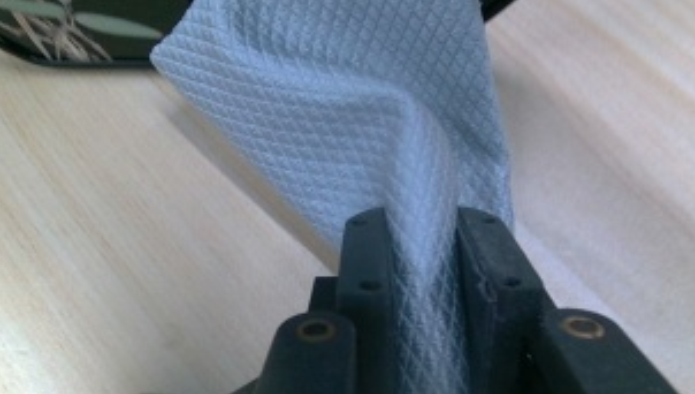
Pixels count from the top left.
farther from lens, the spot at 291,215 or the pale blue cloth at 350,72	The spot at 291,215
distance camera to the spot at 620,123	13.1 centimetres
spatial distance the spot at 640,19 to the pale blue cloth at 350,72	9.4 centimetres
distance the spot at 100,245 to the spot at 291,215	5.1 centimetres
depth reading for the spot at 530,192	12.7 centimetres
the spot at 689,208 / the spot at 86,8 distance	15.7 centimetres
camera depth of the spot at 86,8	12.5 centimetres
